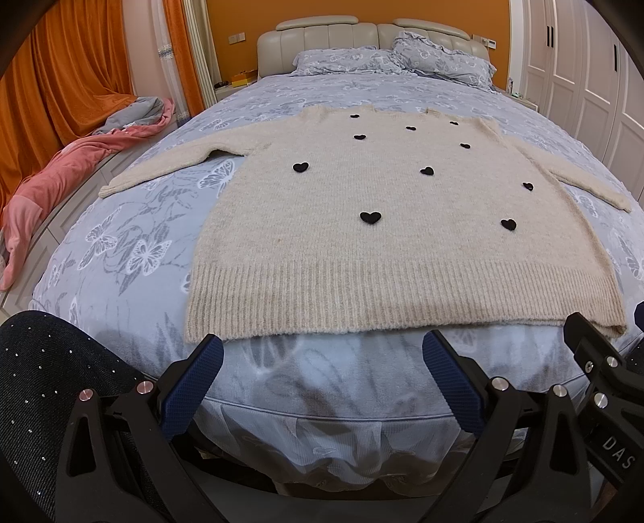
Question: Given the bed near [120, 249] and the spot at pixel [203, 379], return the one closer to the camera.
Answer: That would be the spot at pixel [203, 379].

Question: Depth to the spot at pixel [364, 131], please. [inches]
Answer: Somewhere near 15 in.

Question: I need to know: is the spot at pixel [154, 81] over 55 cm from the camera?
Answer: yep

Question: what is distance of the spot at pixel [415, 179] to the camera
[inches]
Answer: That's 11 in.

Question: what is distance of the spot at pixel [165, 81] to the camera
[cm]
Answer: Maybe 124 cm.

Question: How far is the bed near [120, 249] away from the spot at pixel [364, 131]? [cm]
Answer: Around 42 cm.

